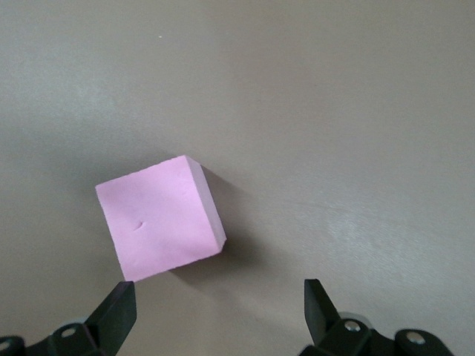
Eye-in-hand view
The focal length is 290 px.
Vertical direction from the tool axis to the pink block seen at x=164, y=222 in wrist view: Up
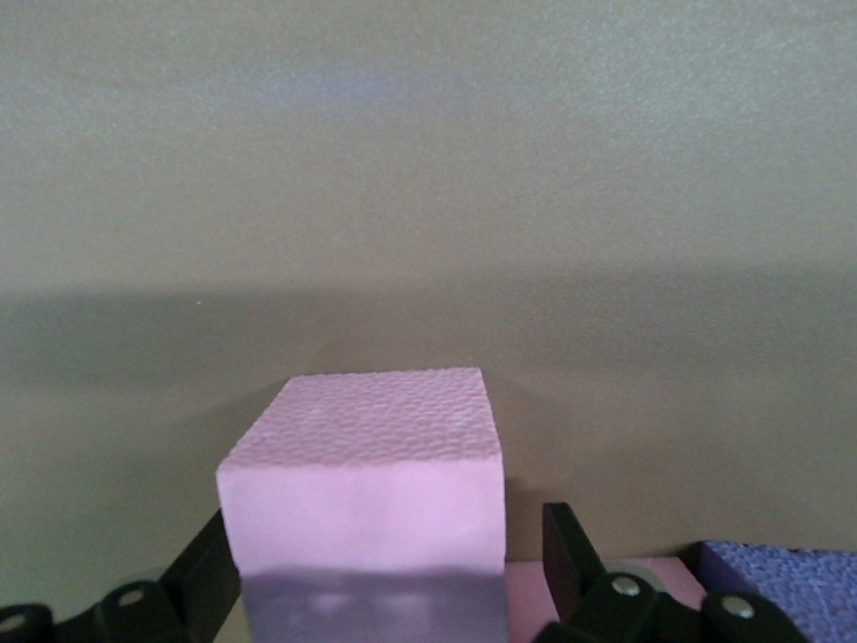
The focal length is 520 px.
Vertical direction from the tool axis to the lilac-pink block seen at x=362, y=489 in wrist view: Up
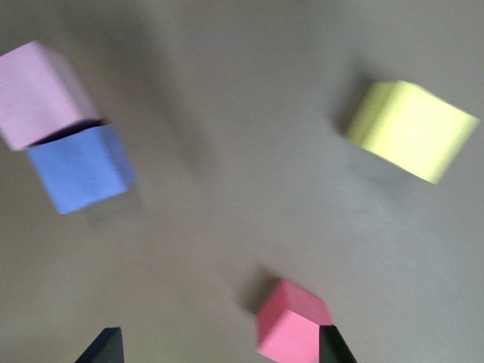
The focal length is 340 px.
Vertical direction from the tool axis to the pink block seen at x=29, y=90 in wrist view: Up
